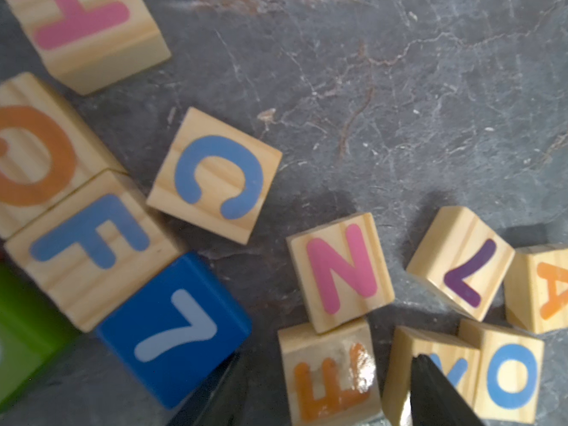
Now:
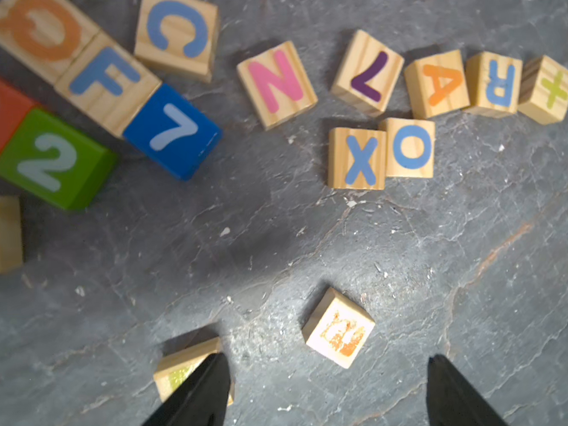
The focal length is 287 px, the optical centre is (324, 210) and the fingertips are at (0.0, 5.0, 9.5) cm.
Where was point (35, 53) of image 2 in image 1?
out of view
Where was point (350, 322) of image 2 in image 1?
out of view
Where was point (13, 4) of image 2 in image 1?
out of view
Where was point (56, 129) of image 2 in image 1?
out of view
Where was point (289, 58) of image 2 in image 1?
[366, 237]
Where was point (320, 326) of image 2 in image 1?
out of view
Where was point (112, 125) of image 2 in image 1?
[82, 314]
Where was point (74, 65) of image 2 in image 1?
[49, 215]
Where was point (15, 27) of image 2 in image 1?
out of view
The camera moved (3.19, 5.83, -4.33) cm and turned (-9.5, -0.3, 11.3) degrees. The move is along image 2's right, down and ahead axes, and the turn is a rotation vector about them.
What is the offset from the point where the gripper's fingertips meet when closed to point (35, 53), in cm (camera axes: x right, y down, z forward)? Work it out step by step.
In image 1: out of view, so can't triangulate
Estimated depth ≈ 11.5 cm
Right of the camera ≈ -11.7 cm
Down from the camera ≈ -5.9 cm
From the fingertips = (right, down, depth) - fingertips = (-11.7, -5.9, 11.5) - (0.0, 5.0, 9.5) = (-11.7, -10.9, 2.0) cm
Would the fingertips close on that exact spot? no
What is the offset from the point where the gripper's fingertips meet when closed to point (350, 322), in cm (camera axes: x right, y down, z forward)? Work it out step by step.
In image 1: out of view, so can't triangulate
Estimated depth ≈ 15.8 cm
Right of the camera ≈ 1.4 cm
Down from the camera ≈ 5.8 cm
From the fingertips = (right, down, depth) - fingertips = (1.4, 5.8, 15.8) - (0.0, 5.0, 9.5) = (1.4, 0.8, 6.3) cm
Would the fingertips close on that exact spot? no
